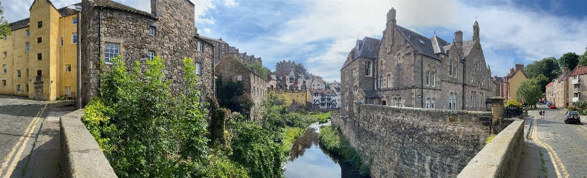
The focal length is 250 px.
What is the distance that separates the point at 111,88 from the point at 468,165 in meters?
12.0

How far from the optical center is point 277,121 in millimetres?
42312

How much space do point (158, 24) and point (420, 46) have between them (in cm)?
2332

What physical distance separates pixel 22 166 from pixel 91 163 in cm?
563

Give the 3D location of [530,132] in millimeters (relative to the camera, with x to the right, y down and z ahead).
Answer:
(15457, 2832, 16562)

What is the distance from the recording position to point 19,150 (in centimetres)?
848

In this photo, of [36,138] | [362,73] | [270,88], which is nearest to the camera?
[36,138]

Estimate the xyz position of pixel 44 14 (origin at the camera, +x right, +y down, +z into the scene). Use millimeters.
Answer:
(-28569, -8554, 29219)

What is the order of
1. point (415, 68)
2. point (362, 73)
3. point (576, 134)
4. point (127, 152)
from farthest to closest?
point (362, 73), point (415, 68), point (576, 134), point (127, 152)

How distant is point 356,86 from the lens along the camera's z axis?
31031 millimetres

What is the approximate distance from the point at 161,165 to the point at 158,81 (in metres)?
2.98

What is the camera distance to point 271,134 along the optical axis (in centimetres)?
2814

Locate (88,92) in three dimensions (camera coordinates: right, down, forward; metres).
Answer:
(-10.97, 0.19, 13.60)

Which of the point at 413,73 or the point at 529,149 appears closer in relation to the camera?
the point at 529,149

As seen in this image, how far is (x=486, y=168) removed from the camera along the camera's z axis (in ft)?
12.9

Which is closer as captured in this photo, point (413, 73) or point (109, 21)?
point (109, 21)

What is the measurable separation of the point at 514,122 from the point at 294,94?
6858 centimetres

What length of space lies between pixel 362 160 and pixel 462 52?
807 inches

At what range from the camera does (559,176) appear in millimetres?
6699

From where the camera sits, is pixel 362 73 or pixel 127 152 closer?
pixel 127 152

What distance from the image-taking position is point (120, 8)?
1328 cm

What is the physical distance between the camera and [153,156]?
9.12 metres

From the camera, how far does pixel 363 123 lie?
22922 mm
